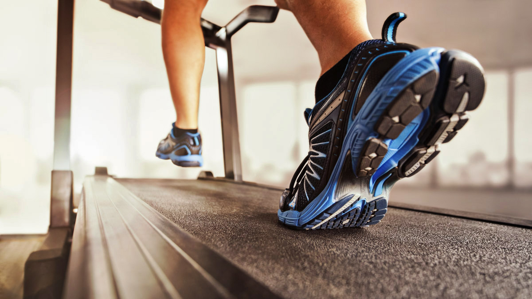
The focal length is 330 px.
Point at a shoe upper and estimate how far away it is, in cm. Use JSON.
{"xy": [340, 113], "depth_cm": 36.4}
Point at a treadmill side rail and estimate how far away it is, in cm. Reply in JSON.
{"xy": [143, 253], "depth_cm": 27.0}
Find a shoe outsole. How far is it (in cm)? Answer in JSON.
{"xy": [393, 122], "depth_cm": 30.5}
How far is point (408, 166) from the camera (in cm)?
35.2
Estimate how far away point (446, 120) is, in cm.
31.4
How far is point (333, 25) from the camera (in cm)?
43.6
